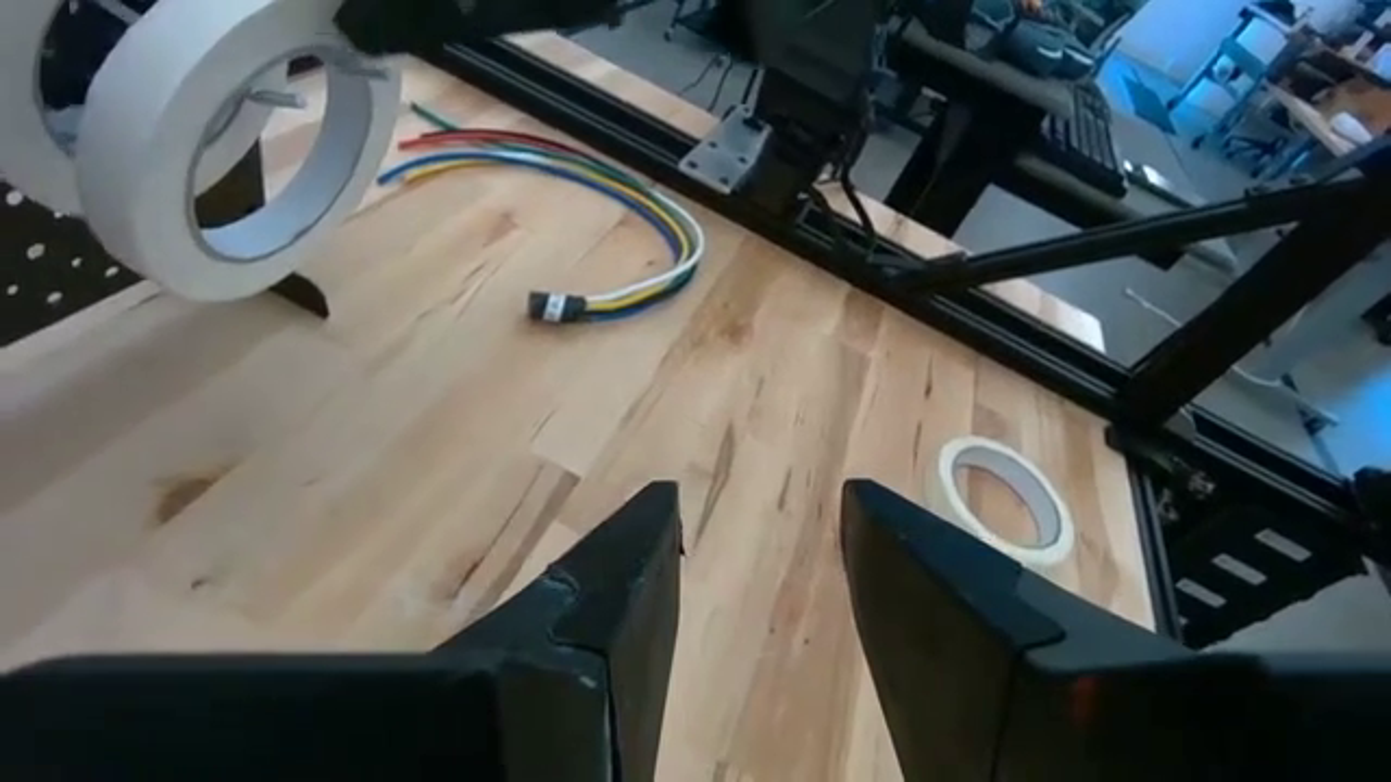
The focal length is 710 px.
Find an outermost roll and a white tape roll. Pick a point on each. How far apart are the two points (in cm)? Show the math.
Outermost roll: pixel (35, 153), depth ~ 20.5 cm
White tape roll: pixel (972, 452), depth ~ 48.9 cm
Offset across the image ~ 39.9 cm
Depth offset = 48.9 - 20.5 = 28.4 cm
Distance = sqrt(offset across the image**2 + depth offset**2) = sqrt(39.9**2 + 28.4**2) = 49.0 cm
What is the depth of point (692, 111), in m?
0.731
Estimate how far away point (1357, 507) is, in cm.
60.3
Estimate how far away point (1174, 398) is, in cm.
57.5
